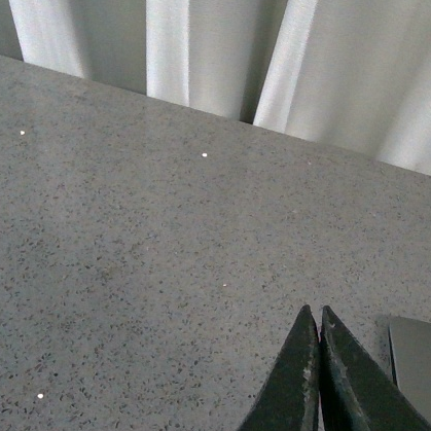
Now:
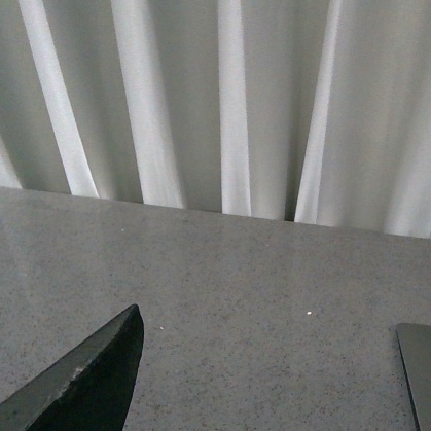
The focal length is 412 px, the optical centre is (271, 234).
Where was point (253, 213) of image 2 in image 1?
[192, 102]
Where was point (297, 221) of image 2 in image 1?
[257, 125]
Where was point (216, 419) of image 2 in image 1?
out of view
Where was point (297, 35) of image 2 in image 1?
out of view
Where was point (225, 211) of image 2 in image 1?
[151, 93]
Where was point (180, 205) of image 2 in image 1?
[79, 73]
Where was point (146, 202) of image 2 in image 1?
[26, 59]
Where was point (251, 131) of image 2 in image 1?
out of view
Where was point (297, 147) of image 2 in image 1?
[273, 0]
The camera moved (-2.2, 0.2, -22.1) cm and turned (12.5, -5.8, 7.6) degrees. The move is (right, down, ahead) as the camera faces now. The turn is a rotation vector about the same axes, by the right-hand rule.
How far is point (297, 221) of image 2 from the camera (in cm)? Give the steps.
Same point in image 1: (257, 125)
Lens distortion: small
Corrected for the turn = (257, 125) rotated by (-12.5, 5.8, -7.6) degrees = (291, 217)
Parallax in x = 291 - 297 = -6 px, too small to triangulate
Depth by eye ≈ 70.8 cm
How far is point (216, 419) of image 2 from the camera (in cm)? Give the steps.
Same point in image 1: out of view, so can't triangulate
Depth by eye ≈ 38.4 cm
